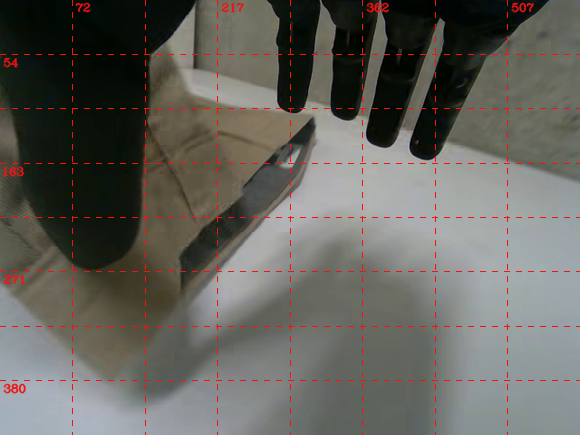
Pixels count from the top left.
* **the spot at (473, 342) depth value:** 24 cm.
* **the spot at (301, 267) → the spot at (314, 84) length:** 52 cm.
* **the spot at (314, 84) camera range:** 70 cm.
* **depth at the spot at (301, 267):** 28 cm.
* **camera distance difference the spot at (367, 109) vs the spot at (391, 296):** 38 cm.
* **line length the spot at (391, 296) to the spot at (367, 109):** 46 cm.
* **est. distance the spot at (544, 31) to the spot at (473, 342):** 45 cm.
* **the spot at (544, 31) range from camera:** 47 cm.
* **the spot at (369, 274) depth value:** 28 cm.
